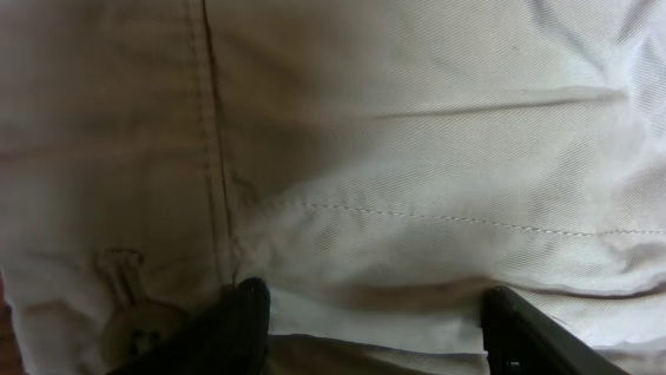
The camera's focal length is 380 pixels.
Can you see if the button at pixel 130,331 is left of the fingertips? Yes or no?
yes

